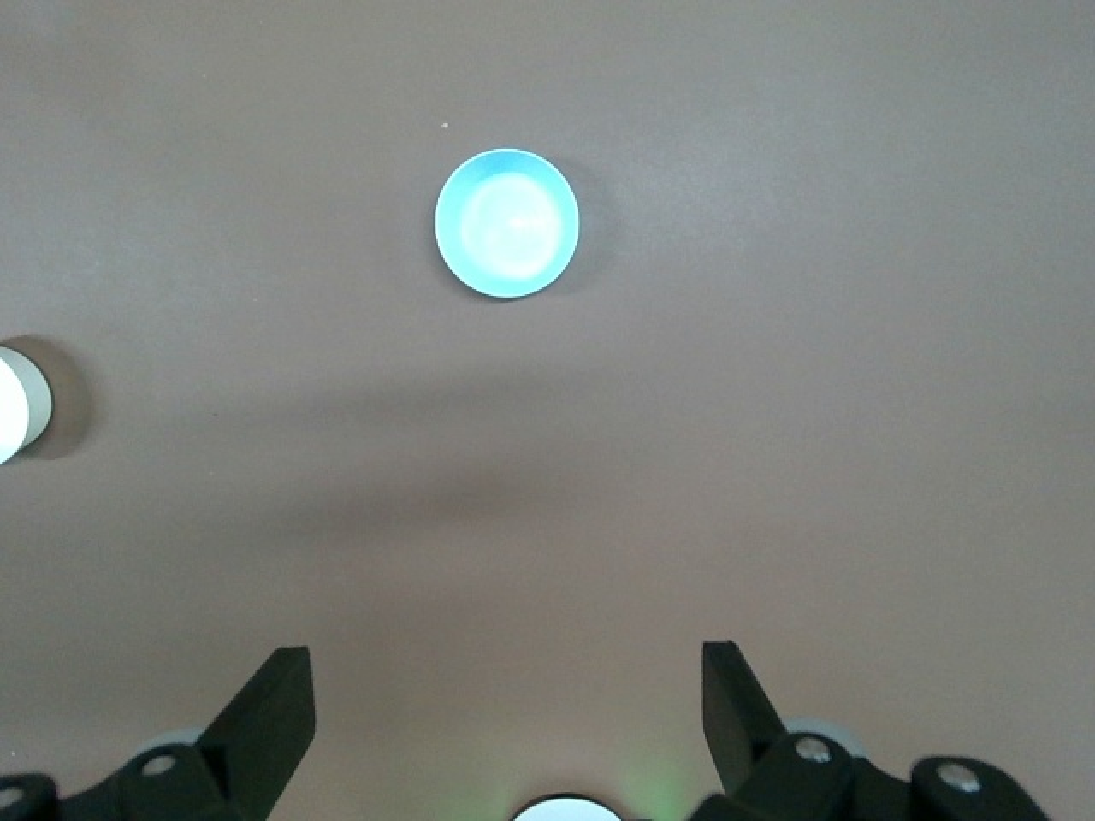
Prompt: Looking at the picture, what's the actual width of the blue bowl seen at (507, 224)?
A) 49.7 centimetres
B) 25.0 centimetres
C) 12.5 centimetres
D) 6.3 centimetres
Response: C)

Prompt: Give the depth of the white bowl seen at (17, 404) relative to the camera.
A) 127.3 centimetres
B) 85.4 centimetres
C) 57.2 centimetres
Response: C)

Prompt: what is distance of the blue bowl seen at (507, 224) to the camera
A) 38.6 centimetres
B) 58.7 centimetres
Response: B)

